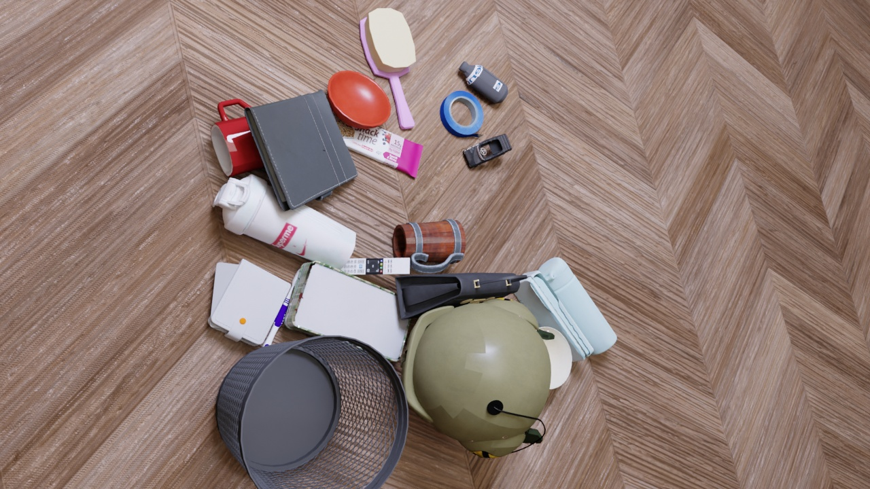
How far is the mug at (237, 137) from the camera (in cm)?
99.2
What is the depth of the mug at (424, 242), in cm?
110.0
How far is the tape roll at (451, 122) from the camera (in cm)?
124.1
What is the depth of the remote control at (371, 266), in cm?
105.7
